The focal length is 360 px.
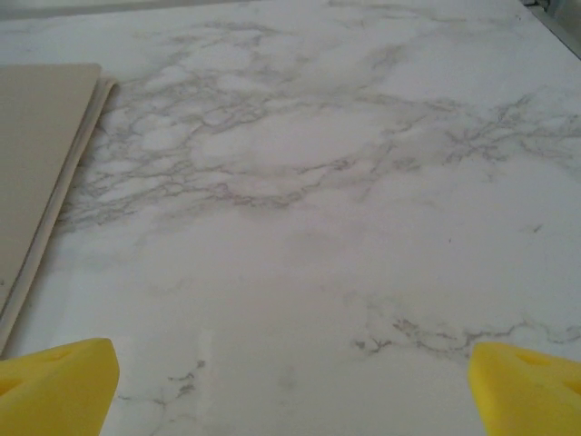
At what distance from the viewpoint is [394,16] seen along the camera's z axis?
0.319m

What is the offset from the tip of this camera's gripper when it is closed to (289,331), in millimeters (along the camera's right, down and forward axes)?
(-1, 11, 60)

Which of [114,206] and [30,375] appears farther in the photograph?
[114,206]

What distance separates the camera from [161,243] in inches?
7.22

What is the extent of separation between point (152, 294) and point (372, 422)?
0.109m

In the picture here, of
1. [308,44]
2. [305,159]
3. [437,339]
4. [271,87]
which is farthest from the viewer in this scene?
[308,44]

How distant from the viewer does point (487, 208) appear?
187mm

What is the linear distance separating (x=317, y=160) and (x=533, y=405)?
0.164 metres

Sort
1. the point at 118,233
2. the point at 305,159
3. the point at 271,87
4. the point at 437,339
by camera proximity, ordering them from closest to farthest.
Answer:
the point at 437,339 → the point at 118,233 → the point at 305,159 → the point at 271,87

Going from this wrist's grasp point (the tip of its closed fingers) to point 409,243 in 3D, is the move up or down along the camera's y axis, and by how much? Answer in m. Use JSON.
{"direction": "up", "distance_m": 0.025}

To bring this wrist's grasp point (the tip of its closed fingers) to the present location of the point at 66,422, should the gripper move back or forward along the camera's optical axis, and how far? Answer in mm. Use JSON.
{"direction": "back", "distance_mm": 17}

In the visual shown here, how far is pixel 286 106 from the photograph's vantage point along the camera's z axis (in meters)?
0.247

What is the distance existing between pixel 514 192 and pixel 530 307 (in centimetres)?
6.8

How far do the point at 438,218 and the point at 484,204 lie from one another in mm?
27

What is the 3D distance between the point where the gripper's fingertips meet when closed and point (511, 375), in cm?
5.0

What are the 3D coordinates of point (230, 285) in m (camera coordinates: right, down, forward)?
(-0.028, 0.030, 0.167)

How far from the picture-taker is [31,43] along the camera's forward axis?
12.63 inches

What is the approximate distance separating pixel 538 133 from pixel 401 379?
0.180 meters

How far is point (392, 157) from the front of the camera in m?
0.213

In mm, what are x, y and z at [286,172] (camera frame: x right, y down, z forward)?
(-2, -29, 209)

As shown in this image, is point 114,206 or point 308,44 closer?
point 114,206

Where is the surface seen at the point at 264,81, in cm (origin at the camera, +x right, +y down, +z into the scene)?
(-1.9, -10.4, 26.6)

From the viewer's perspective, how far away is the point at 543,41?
0.284m

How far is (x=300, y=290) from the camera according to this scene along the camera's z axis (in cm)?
16.4

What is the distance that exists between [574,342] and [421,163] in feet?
0.367

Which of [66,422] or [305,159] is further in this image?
[305,159]

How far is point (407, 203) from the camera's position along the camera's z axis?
0.628ft
